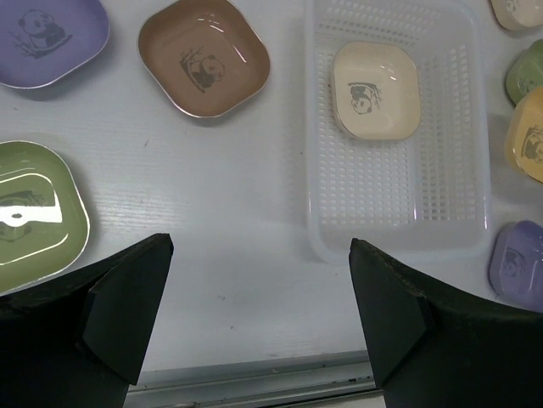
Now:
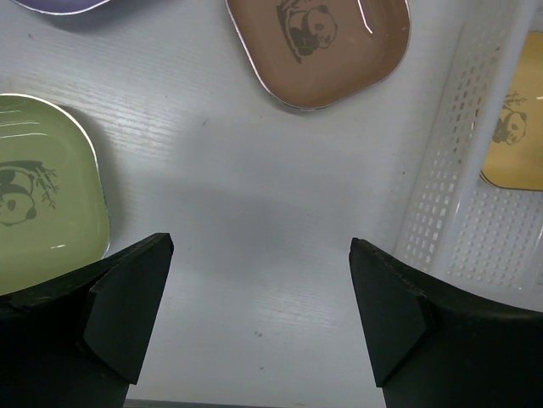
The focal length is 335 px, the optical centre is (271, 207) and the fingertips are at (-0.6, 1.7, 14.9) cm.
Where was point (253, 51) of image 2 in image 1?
[169, 91]
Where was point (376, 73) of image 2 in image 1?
[256, 87]
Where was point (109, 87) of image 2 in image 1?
[75, 133]
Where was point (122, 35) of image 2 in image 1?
[78, 97]
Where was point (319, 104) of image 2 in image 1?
[222, 111]
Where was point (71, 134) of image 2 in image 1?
[54, 167]
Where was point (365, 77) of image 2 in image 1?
[250, 92]
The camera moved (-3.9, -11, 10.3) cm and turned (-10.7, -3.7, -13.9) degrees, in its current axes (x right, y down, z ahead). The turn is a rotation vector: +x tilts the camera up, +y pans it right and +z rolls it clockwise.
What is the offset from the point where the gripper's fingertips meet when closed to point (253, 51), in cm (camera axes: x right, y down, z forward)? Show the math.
Same point in image 1: (169, 91)
Lens distortion: small
Without the rotation = (169, 91) rotated by (10.7, 3.7, 13.9) degrees = (225, -3)
Disparity in y = -3 - 51 = -54 px
Pixels from centre = -3 - 207 = -210 px
Depth = (focal length × move down - pixels from centre × move ahead) / disparity = (335 × (-11) - (-210) × 10.3) / (-54) = (-3685 - (-2163)) / (-54) = -1522 / (-54) = 28.2 cm
Right of the camera = (x - centre x) × depth / focal length = (253 - 271) × 28.2 / 335 = -1.5 cm
Down from the camera = (y - centre y) × depth / focal length = (51 - 207) × 28.2 / 335 = -13.1 cm
Offset = (right, down, depth) - fingertips = (-1.5, -13.1, 28.2) - (-0.6, 1.7, 14.9) = (-0.9, -14.8, 13.3) cm
Between the fingers? no
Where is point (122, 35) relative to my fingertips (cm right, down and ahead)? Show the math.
Same point in image 1: (78, 97)
Lens distortion: small
Without the rotation = (78, 97) rotated by (10.7, 3.7, 13.9) degrees = (130, -17)
Disparity in y = -17 - 35 = -52 px
Pixels from centre = -17 - 207 = -224 px
Depth = (focal length × move down - pixels from centre × move ahead) / disparity = (335 × (-11) - (-224) × 10.3) / (-52) = (-3685 - (-2307.2)) / (-52) = -1377.8 / (-52) = 26.5 cm
Right of the camera ≈ -12.0 cm
Down from the camera ≈ -13.8 cm
Offset = (right, down, depth) - fingertips = (-12.0, -13.8, 26.5) - (-0.6, 1.7, 14.9) = (-11.4, -15.5, 11.6) cm
Between the fingers? no
